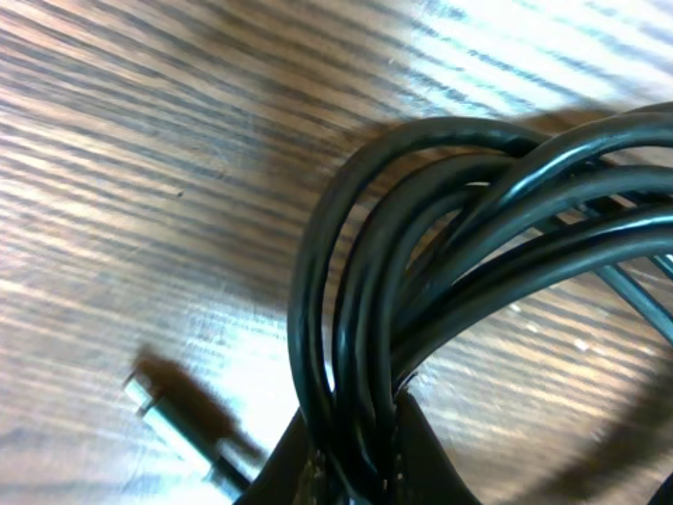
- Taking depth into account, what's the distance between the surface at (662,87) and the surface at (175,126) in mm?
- 96 mm
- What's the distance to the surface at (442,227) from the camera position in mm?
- 89 mm
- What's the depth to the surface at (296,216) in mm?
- 97 mm
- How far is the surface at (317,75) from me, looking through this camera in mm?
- 87 mm
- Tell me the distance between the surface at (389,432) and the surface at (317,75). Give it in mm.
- 68 mm
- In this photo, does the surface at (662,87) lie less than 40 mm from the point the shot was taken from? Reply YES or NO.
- NO
